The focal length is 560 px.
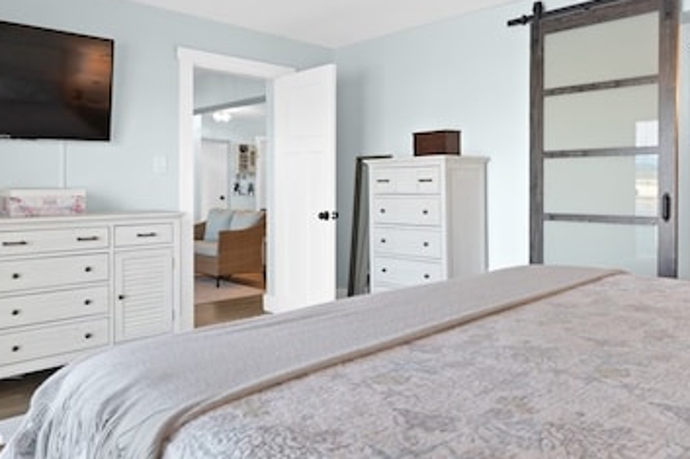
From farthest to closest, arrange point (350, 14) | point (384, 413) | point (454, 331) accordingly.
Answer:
point (350, 14), point (454, 331), point (384, 413)

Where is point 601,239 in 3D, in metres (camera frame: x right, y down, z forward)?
(1.64, 0.06, 3.39)

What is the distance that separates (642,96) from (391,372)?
9.31 feet

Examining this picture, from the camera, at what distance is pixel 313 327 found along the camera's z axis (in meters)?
1.40

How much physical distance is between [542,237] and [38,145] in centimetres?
329

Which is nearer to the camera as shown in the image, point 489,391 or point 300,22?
point 489,391

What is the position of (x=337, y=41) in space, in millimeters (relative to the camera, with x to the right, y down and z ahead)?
(-54, -1705, 4986)

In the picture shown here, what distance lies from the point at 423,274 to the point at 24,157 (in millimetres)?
2619

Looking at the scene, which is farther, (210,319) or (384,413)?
(210,319)

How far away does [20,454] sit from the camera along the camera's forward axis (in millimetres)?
1349

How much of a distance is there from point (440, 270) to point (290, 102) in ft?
6.61

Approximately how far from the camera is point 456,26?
4116mm

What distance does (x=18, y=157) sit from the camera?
12.1 ft

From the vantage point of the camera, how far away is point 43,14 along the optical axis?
3.69 metres

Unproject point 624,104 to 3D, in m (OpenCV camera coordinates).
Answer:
(1.73, -0.77, 3.20)

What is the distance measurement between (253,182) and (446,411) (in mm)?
8911

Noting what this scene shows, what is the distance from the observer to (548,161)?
3586 millimetres

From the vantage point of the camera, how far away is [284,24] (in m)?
4.48

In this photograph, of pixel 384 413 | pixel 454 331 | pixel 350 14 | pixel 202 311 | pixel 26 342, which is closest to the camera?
pixel 384 413

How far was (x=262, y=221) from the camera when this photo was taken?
668 cm

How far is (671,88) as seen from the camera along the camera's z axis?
2947 millimetres

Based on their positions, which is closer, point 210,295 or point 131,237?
point 131,237

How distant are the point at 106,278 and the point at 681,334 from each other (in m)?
3.17
